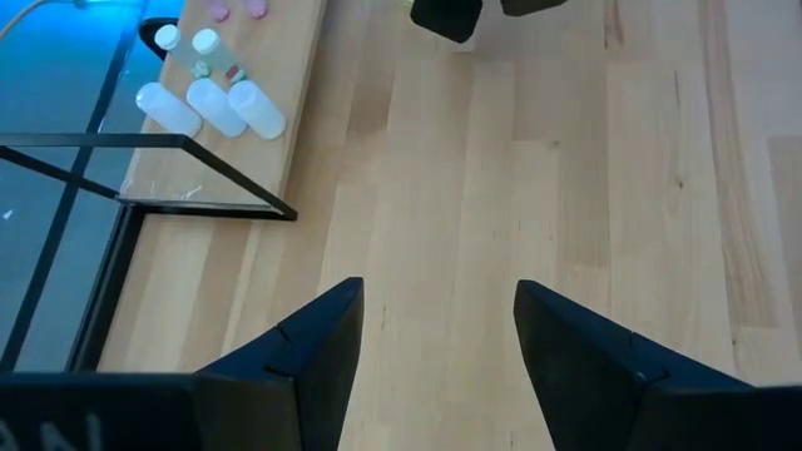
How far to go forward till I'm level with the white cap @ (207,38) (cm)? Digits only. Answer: 36.1
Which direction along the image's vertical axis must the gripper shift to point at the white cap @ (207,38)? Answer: up
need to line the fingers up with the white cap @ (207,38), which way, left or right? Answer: left
